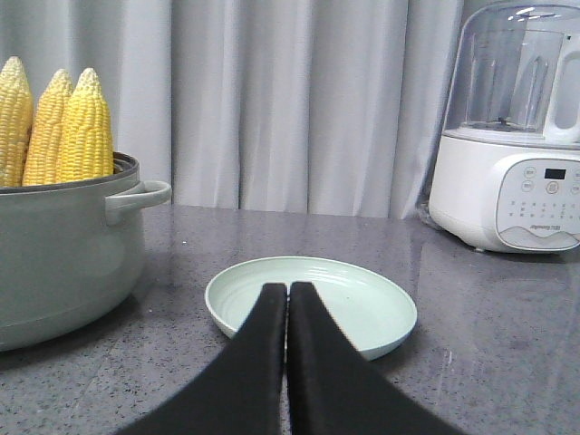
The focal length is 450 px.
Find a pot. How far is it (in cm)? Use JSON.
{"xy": [71, 236], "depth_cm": 34.4}
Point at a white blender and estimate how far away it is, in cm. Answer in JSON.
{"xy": [506, 185], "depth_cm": 61.7}
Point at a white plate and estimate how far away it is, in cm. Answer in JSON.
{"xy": [369, 307], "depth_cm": 44.6}
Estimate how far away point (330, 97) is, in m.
0.791
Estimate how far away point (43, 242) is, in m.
0.329
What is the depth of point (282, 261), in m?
0.517
